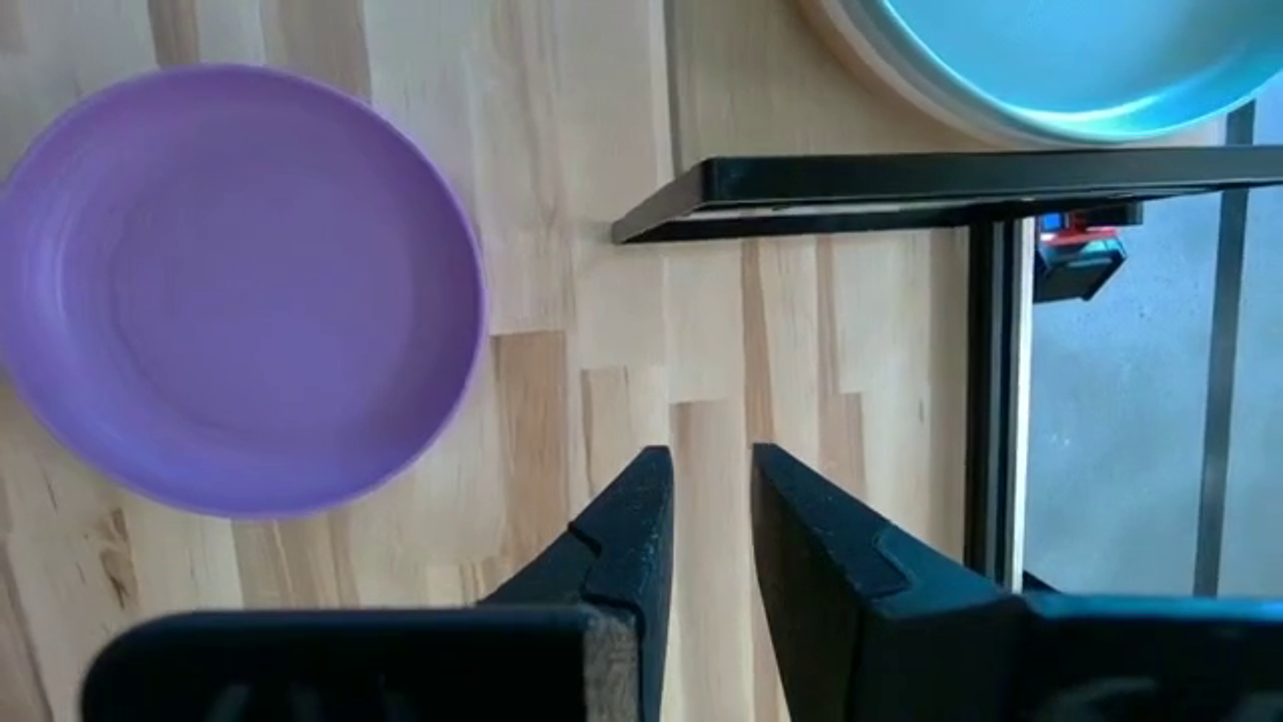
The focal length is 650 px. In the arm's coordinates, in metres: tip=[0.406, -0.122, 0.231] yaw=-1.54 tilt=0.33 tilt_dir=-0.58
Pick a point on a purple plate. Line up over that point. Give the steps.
Purple plate: at (243, 293)
Going straight down, the gripper lands at: (586, 356)
Error right in the picture: about -0.160 m
Error up in the picture: about 0.032 m
Picture right, in the arm's axes = (cos(yaw), sin(yaw)) = (cos(-1.54), sin(-1.54)) = (0.031, -1.000)
Picture up, in the arm's axes = (-sin(yaw), cos(yaw)) = (1.000, 0.031)
Move = error right * picture right + error up * picture up = -0.160 * (0.031, -1.000) + 0.032 * (1.000, 0.031) = (0.027, 0.161) m
New position = tip + move = (0.406, -0.122) + (0.027, 0.161) = (0.433, 0.039) m
Distance to move = sqrt(0.027^2 + 0.161^2) = 0.163 m
Lined up before moving (within 0.02 m)? 0.163 >= 0.02, so no
